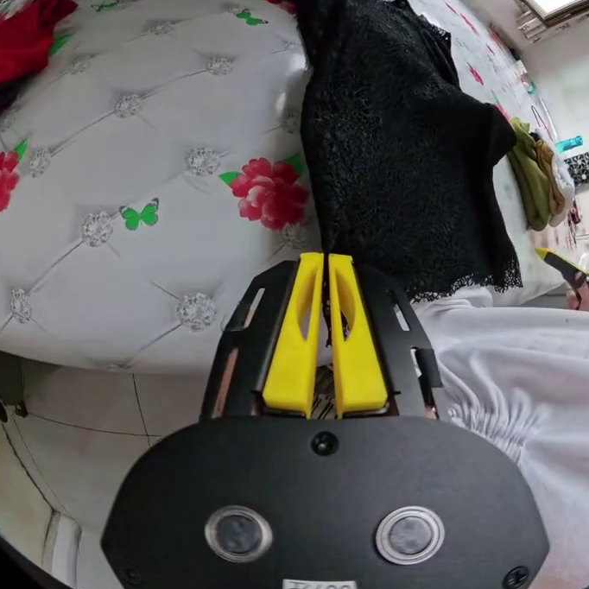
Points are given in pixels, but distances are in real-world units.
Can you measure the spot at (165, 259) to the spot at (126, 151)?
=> 122 mm.
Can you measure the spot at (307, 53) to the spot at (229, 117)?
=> 179 mm.
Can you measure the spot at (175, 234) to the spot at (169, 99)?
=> 158 mm.
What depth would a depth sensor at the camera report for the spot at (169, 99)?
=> 196 mm.
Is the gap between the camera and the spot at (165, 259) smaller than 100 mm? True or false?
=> False.
